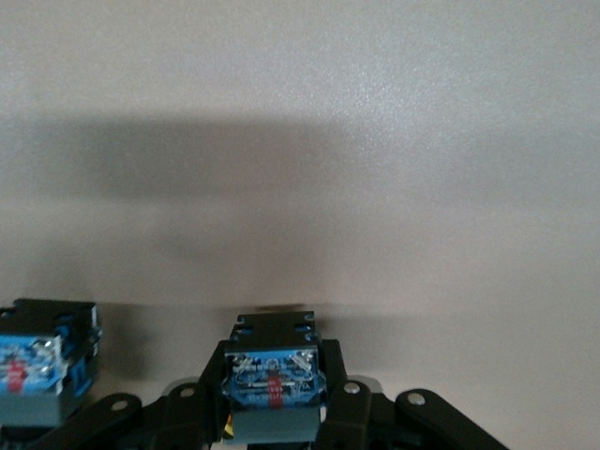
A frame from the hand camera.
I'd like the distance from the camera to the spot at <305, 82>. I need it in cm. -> 13.3 centimetres
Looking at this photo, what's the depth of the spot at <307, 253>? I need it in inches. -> 5.9 inches
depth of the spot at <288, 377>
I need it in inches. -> 5.1 inches
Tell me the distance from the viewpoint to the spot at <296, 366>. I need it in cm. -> 12.8 centimetres
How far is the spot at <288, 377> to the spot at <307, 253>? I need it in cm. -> 4.8 centimetres
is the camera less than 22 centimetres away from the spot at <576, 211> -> Yes
